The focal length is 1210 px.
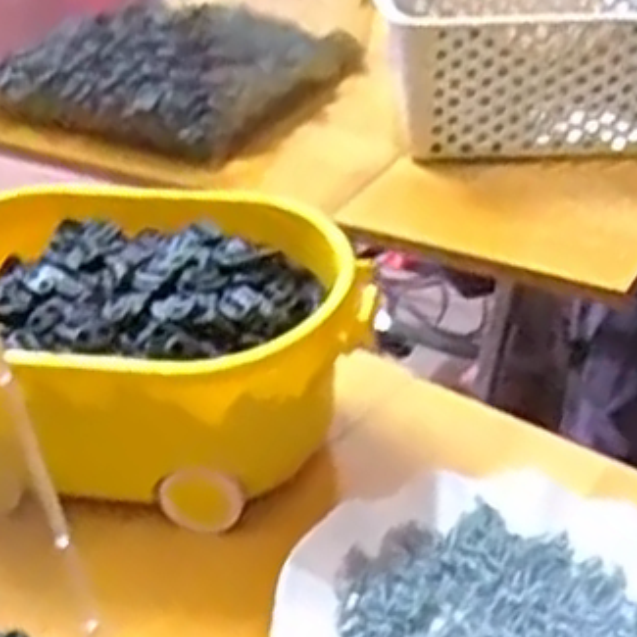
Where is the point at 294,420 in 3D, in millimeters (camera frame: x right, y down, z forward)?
(-11, 48, 566)

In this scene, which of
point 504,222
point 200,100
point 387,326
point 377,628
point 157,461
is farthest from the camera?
point 387,326

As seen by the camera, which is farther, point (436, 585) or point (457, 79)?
point (457, 79)

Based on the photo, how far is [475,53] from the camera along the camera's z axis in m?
0.874

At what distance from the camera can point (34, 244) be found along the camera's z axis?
0.680 metres

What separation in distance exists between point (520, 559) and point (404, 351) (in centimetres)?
98.6

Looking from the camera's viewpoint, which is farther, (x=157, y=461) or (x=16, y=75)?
(x=16, y=75)

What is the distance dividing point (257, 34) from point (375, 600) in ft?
2.118

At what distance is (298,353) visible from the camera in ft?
1.811

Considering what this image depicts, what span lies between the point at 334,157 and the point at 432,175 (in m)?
0.078

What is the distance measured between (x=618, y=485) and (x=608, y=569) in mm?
80

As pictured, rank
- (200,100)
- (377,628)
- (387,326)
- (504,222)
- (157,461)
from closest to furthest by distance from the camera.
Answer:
(377,628) < (157,461) < (504,222) < (200,100) < (387,326)

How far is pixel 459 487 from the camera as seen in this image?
579 millimetres

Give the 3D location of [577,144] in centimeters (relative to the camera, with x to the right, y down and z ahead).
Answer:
(19.4, -13.0, 92.1)

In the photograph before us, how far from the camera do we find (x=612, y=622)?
51.8cm

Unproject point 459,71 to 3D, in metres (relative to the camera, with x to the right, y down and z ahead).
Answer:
(0.101, -0.176, 0.882)

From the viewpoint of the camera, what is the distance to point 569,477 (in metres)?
0.629

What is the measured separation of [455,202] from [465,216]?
19 mm

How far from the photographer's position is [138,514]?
587mm

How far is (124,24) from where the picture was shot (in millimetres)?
1057

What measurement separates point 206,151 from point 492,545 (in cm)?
50.0

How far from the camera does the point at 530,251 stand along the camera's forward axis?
2.687 feet

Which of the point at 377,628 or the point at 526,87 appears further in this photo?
the point at 526,87
